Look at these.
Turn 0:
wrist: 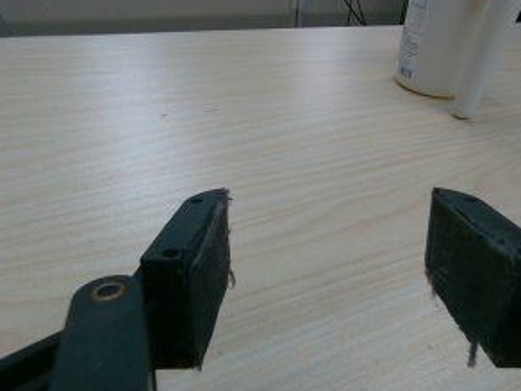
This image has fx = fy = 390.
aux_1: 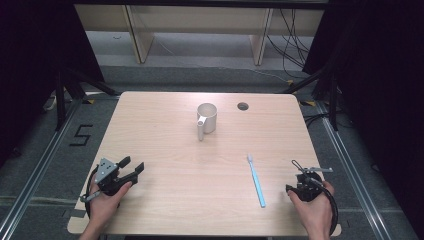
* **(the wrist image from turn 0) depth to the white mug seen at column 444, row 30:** 0.284 meters
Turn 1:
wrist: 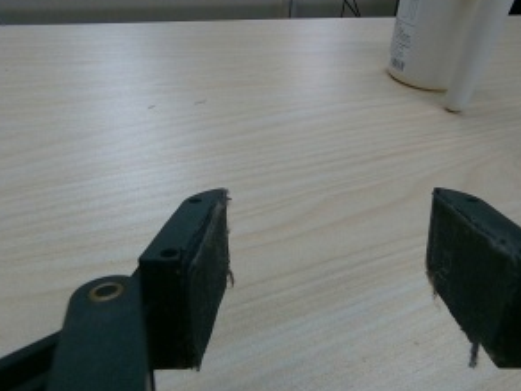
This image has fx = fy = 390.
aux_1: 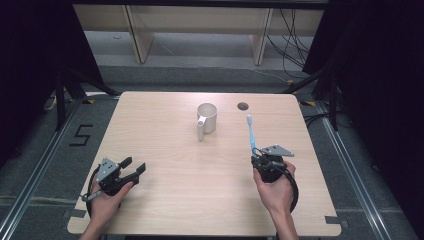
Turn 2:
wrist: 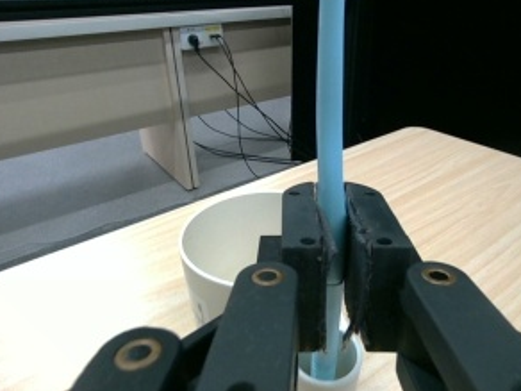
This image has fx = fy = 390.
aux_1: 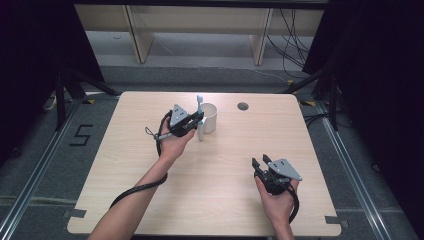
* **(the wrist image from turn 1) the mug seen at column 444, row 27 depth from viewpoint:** 0.280 meters
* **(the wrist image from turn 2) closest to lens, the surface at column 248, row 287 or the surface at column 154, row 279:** the surface at column 248, row 287
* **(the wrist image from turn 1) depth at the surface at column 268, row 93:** 0.294 meters
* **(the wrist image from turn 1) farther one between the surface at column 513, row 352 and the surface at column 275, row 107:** the surface at column 275, row 107
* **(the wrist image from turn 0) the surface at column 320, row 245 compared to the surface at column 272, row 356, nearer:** the surface at column 272, row 356
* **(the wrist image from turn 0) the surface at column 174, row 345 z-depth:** 0.074 meters
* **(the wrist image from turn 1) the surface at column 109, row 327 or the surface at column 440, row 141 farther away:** the surface at column 440, row 141
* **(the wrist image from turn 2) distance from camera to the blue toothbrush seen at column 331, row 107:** 0.090 meters
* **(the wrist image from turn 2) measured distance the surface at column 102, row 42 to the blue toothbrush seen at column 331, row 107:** 1.431 meters
